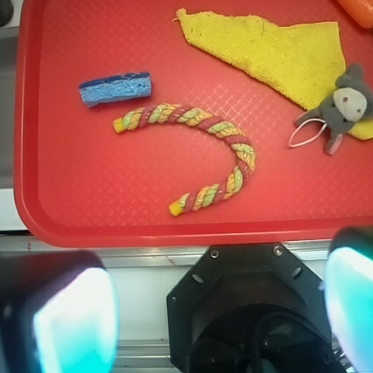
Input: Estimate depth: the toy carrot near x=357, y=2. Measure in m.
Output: Looks like 0.28 m.
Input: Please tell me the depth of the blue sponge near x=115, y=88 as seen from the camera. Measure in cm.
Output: That's 26 cm.
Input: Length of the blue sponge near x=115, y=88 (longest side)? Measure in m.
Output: 0.07 m or so.
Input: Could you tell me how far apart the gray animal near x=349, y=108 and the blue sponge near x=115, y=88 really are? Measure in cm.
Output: Roughly 21 cm in a straight line.
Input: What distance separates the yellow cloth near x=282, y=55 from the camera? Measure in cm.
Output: About 28 cm.
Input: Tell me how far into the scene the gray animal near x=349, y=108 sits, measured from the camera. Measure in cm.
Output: 25 cm from the camera.
